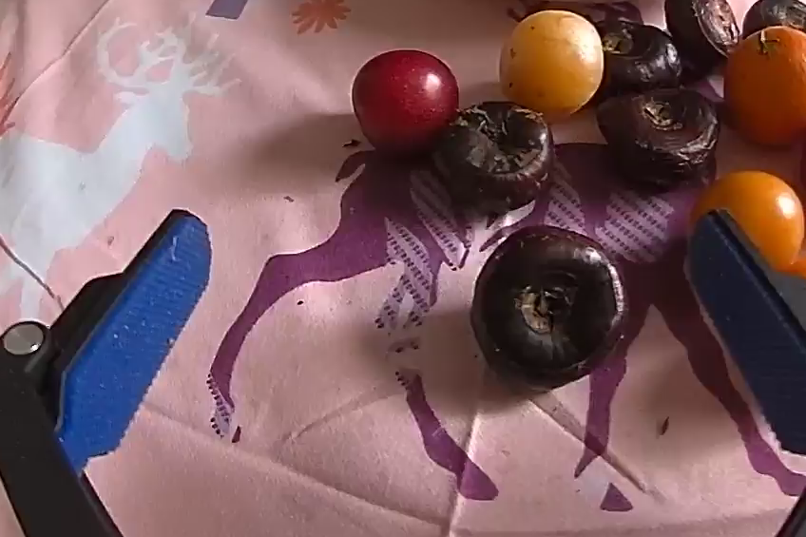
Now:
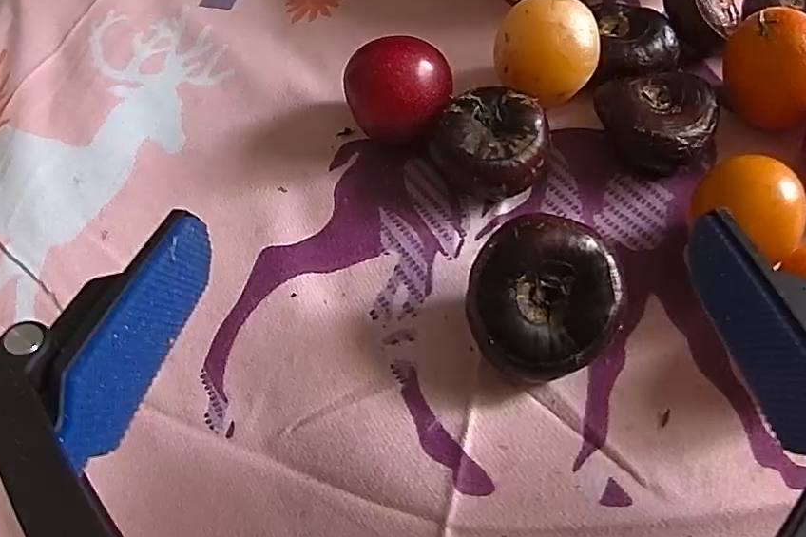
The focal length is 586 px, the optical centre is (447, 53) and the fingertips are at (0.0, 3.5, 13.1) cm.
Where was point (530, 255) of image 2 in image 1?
[534, 266]
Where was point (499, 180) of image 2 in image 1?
[503, 192]
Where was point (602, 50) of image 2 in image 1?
[605, 67]
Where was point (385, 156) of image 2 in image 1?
[391, 167]
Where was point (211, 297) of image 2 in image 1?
[214, 301]
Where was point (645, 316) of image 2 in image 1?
[646, 327]
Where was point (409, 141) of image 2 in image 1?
[414, 152]
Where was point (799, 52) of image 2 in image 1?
[799, 71]
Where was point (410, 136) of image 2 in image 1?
[416, 148]
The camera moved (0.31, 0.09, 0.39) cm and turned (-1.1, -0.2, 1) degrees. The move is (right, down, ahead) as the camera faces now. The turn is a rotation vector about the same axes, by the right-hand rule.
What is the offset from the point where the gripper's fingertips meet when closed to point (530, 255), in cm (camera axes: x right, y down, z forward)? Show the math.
In image 1: (534, 266)
Lens distortion: small
Without the rotation = (534, 266) rotated by (1.1, 0.2, -1) degrees = (539, 252)
Parallax in x = 539 - 530 = 9 px, too small to triangulate
Depth: about 13.9 cm
Right of the camera: about 2.1 cm
Down from the camera: about 5.0 cm
Offset = (right, down, depth) - fingertips = (2.1, 5.0, 13.9) - (0.0, 3.5, 13.1) = (2.1, 1.5, 0.8) cm
Would the fingertips close on that exact spot? maybe
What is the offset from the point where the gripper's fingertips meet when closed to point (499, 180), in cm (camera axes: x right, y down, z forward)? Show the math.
In image 1: (503, 192)
Lens distortion: small
Without the rotation = (503, 192) rotated by (1.1, 0.2, -1) degrees = (507, 179)
Parallax in x = 507 - 499 = 8 px, too small to triangulate
Depth: about 18.3 cm
Right of the camera = (x - centre x) * depth / focal length = (499 - 447) * 18.3 / 586 = 1.6 cm
Down from the camera = (y - centre y) * depth / focal length = (180 - 53) * 18.3 / 586 = 4.0 cm
Offset = (right, down, depth) - fingertips = (1.6, 4.0, 18.3) - (0.0, 3.5, 13.1) = (1.6, 0.5, 5.2) cm
Would the fingertips close on that exact spot? no
